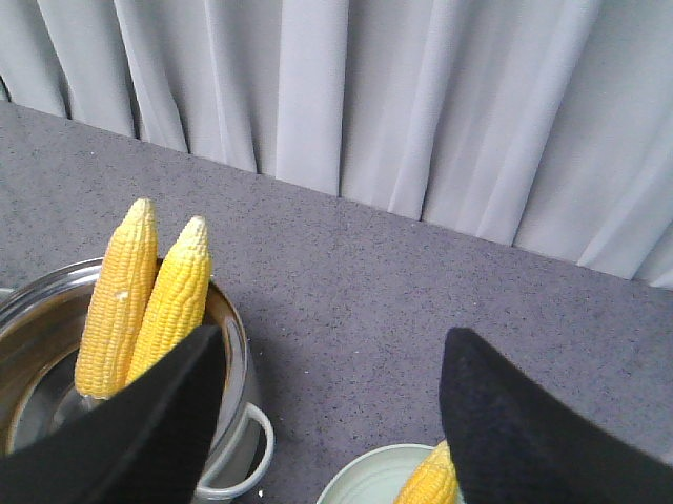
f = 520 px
Give the vector from the gripper fingertips to the corn in cm, in the camera frame with x right, y up, z forward.
Answer:
(-18.0, -1.5, 32.2)
